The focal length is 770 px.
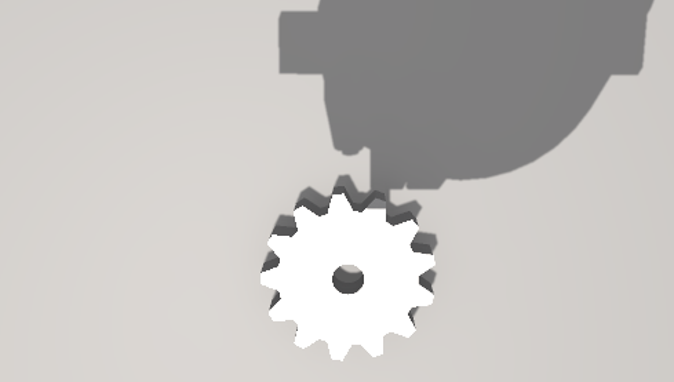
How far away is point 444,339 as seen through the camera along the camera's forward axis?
23.5 cm

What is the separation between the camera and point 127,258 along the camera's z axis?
0.231 meters

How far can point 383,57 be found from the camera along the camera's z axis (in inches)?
8.50

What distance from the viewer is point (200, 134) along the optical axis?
0.728 ft

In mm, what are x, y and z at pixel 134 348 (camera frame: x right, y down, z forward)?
(-62, 48, 237)

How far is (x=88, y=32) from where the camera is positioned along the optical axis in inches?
8.50

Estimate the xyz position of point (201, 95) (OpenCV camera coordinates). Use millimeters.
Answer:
(-38, -27, 219)

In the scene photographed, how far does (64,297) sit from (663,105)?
18.4 cm

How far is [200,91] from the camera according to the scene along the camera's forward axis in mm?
219

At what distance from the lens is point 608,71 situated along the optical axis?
0.708ft

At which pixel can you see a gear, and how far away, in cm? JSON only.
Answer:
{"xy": [338, 299], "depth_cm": 22.2}

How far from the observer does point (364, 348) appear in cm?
22.5
